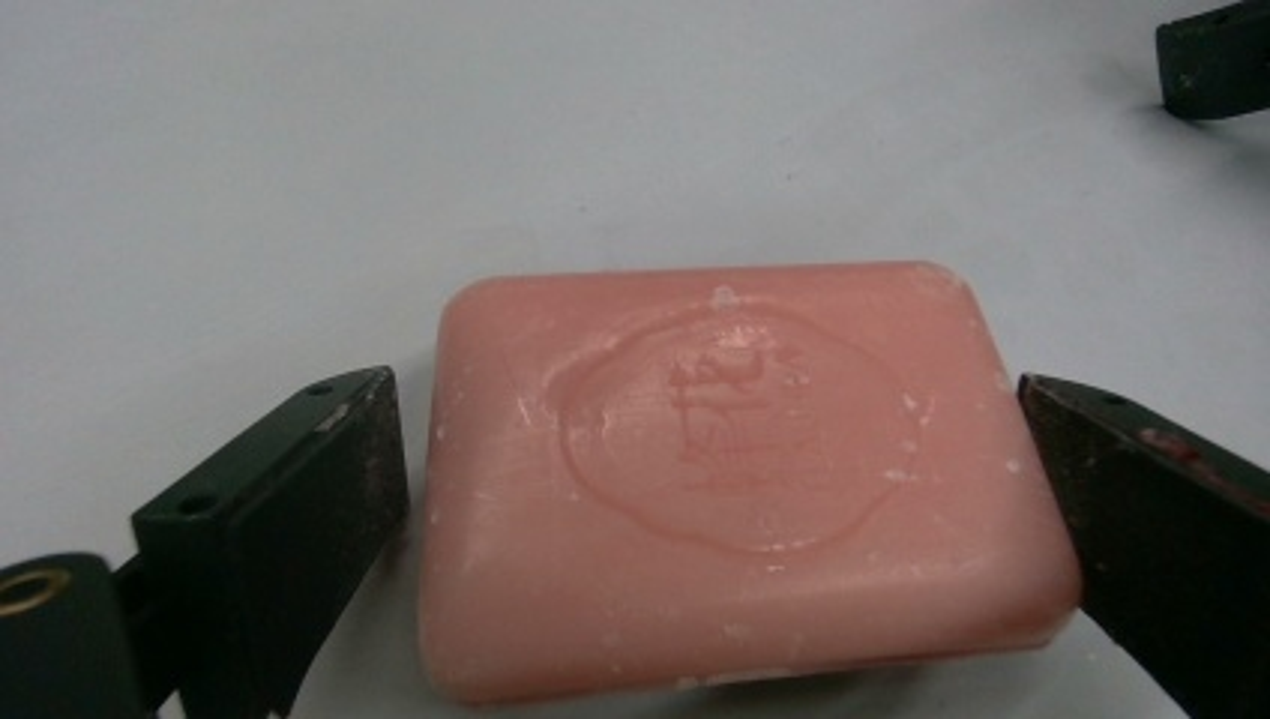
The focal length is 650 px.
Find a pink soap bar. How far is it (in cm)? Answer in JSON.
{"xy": [738, 501], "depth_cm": 7.3}
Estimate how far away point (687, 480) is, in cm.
7.4
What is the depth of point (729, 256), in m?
0.12
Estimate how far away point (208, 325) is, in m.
0.11
